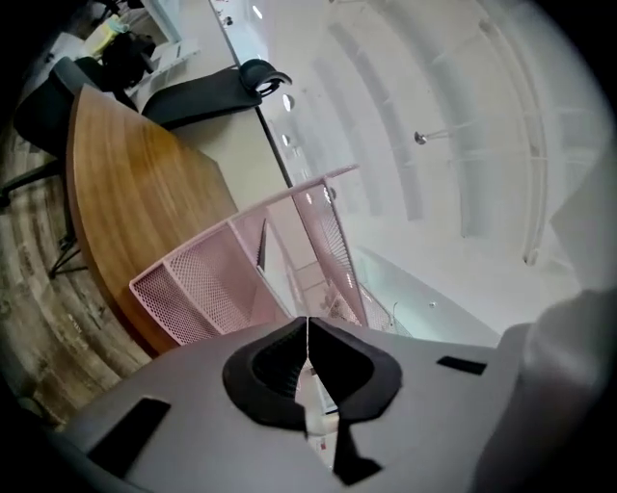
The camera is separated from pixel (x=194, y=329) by 16.5 cm.
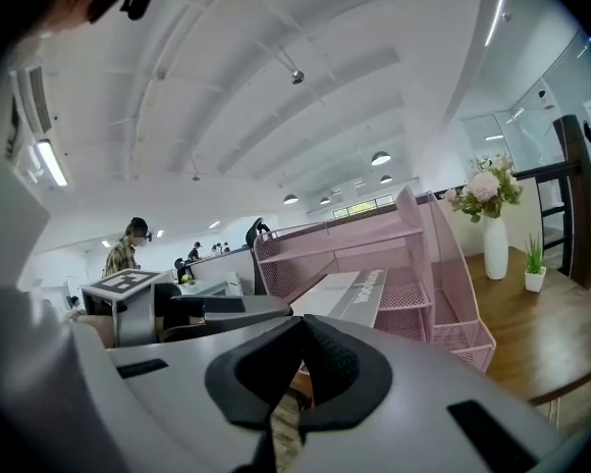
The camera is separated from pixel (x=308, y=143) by 400.3 cm.
